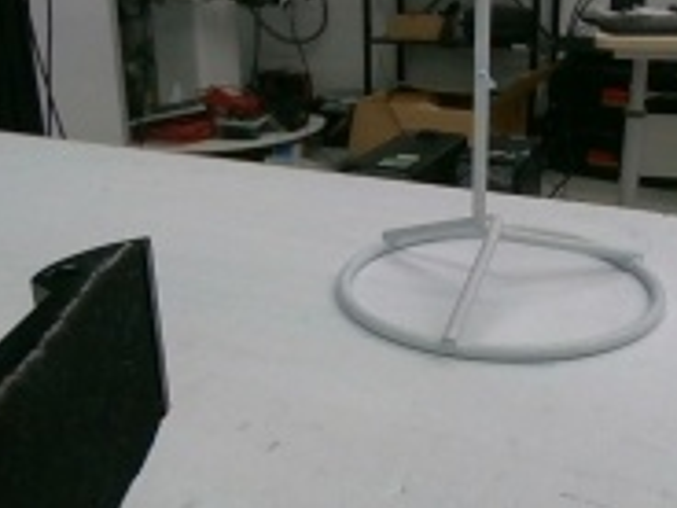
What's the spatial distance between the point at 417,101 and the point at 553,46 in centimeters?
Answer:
I get 51.8 centimetres.
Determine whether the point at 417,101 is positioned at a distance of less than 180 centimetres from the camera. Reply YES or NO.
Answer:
NO
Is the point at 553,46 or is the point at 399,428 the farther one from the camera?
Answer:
Probably the point at 553,46.
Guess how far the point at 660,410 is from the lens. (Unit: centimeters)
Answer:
About 24.4 centimetres from the camera.
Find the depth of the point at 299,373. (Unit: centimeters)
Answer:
Maybe 27.6 centimetres.
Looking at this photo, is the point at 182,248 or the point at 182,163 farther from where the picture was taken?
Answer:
I think the point at 182,163.
